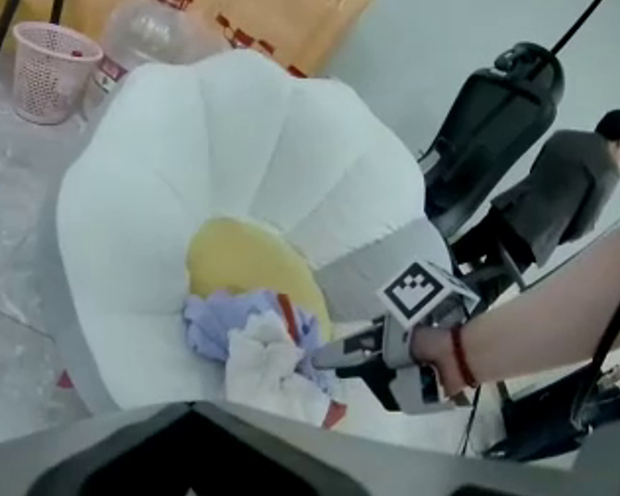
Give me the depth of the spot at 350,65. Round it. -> 115 cm
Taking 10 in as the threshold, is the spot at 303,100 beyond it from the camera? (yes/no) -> yes
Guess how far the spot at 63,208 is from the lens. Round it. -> 22 cm
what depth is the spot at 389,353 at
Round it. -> 29 cm
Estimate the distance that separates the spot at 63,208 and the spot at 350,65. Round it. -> 122 cm
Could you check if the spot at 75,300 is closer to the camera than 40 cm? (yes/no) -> yes
